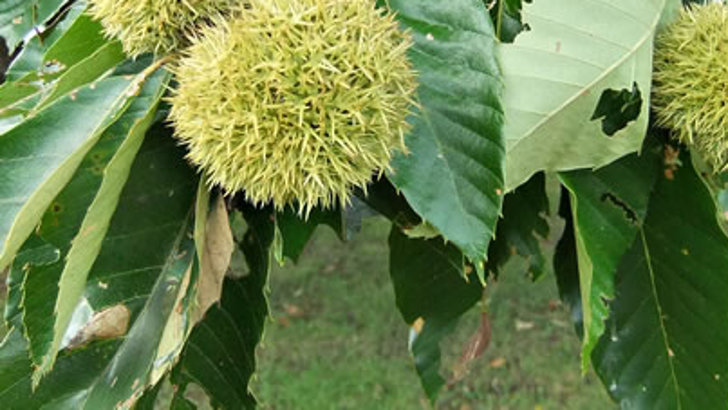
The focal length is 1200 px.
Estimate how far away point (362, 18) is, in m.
0.337
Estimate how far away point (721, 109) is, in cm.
36.2
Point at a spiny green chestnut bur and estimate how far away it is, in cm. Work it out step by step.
Pixel: (295, 94)
Edge pixels: (186, 145), (409, 42)
Size in the image = sqrt((409 - 186)**2 + (145 - 42)**2) = 246 px
True size ~ 6.7 cm
Distance = focal length * true size / size in the image = 1200 * 6.7 / 246 = 32.7 cm
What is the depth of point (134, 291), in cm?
36.8
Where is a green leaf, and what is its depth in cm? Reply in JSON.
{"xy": [445, 78], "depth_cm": 34.9}
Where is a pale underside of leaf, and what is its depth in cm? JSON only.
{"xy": [586, 35], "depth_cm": 35.3}
